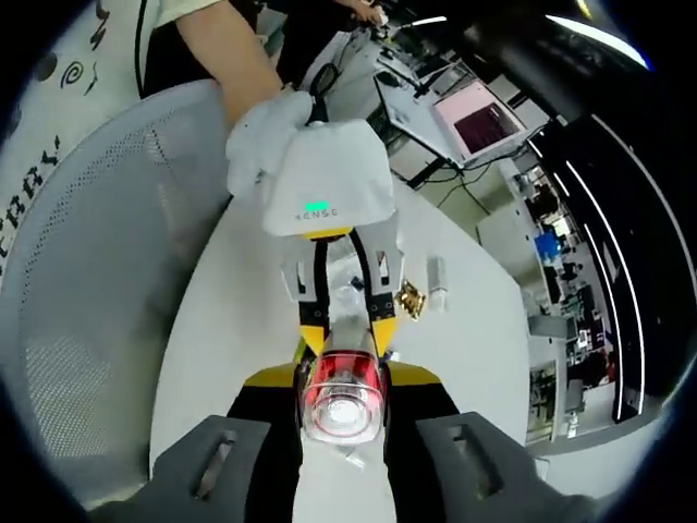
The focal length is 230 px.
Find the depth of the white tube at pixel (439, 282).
About 44.3 centimetres
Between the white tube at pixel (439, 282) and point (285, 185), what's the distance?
About 41.8 centimetres
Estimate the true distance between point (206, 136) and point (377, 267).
About 24.5 centimetres
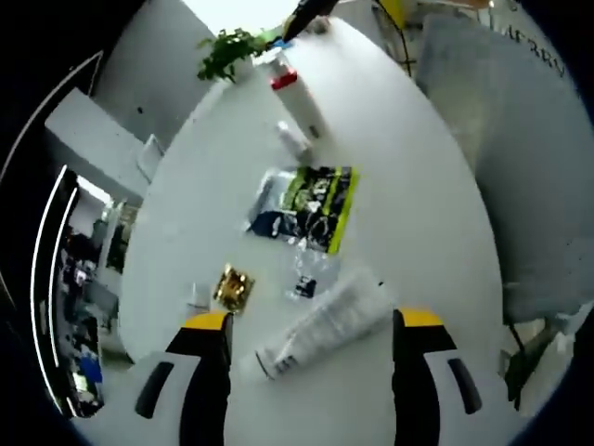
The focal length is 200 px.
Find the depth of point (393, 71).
About 30.9 centimetres
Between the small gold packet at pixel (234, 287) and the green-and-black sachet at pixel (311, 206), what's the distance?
About 15.9 centimetres
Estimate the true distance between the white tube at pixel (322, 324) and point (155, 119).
About 358.0 centimetres
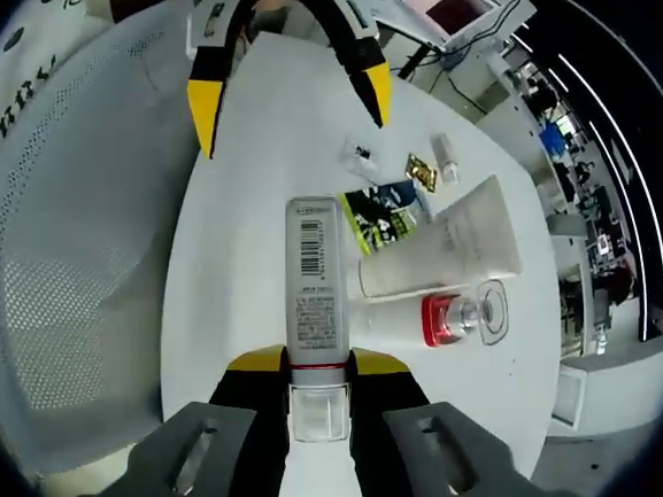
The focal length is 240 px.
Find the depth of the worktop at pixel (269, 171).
About 27.1 centimetres
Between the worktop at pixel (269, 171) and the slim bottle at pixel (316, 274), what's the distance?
About 20.1 centimetres
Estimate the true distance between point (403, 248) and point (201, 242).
About 18.8 centimetres
